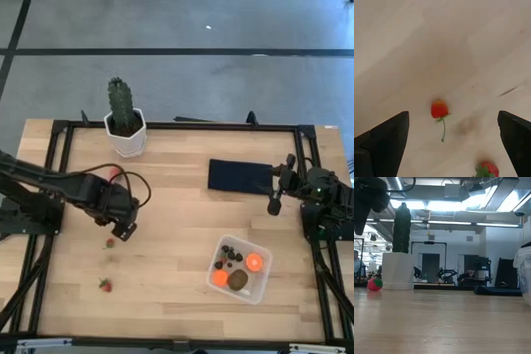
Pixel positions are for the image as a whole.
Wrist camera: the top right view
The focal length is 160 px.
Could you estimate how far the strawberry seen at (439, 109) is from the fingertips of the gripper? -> 11.1 cm.
